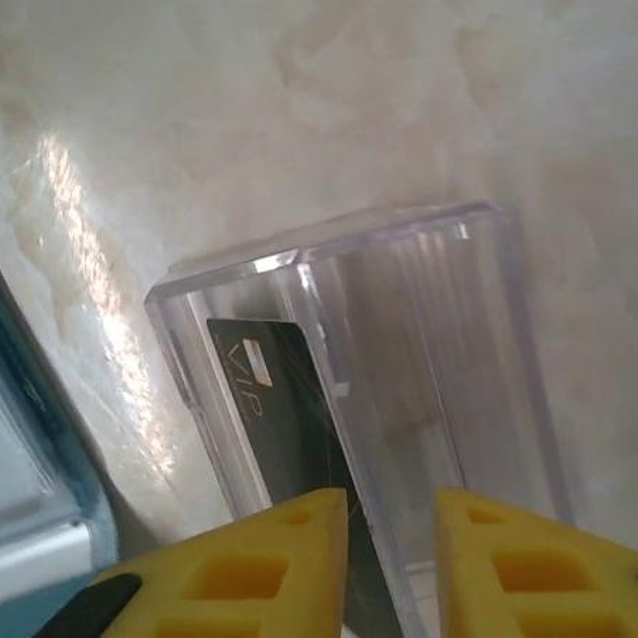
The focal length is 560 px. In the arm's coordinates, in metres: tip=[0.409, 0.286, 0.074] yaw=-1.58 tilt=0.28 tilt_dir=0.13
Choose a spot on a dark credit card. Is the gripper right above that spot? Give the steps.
Dark credit card: pixel (273, 391)
Spot straight below the gripper: (398, 393)
Gap right in the picture ≈ -0.026 m
Gap up in the picture ≈ 0.011 m
Picture right, in the arm's axes = (cos(yaw), sin(yaw)) = (cos(-1.58), sin(-1.58)) = (-0.009, -1.000)
Picture up, in the arm's axes = (-sin(yaw), cos(yaw)) = (1.000, -0.009)
Move = gap right × picture right + gap up × picture up = -0.026 × (-0.009, -1.000) + 0.011 × (1.000, -0.009) = (0.011, 0.026) m
New position = tip + move = (0.409, 0.286) + (0.011, 0.026) = (0.420, 0.312) m
Length of the move = √(0.011² + 0.026²) = 0.028 m
Lined up (within 0.02 m)? 0.028 ≥ 0.02, so no
